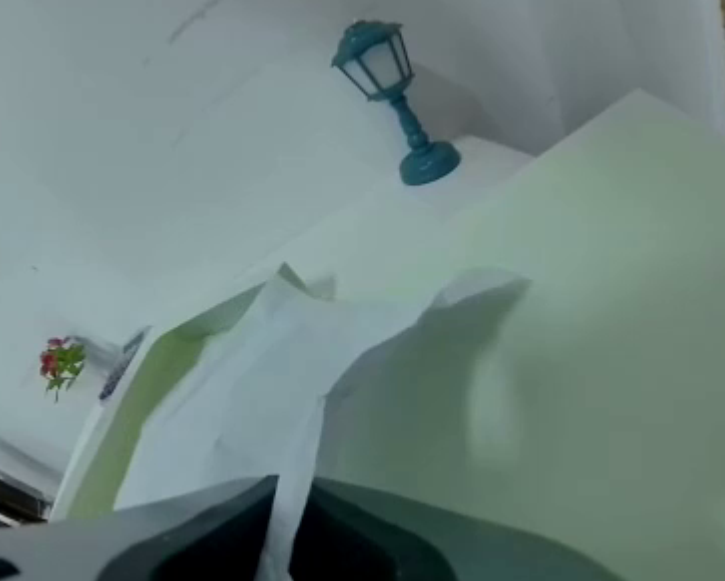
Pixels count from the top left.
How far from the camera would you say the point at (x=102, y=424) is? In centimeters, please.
21.6 centimetres
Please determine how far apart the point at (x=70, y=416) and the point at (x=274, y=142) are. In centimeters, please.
89.8 centimetres
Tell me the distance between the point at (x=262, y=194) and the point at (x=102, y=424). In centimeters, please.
34.8 centimetres
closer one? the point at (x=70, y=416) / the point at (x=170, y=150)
The point at (x=170, y=150)
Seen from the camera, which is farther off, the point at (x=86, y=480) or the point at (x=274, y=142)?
The point at (x=274, y=142)
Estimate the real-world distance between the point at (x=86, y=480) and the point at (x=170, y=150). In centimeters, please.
40.1 centimetres
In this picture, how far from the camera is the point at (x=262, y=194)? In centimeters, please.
39.6 centimetres
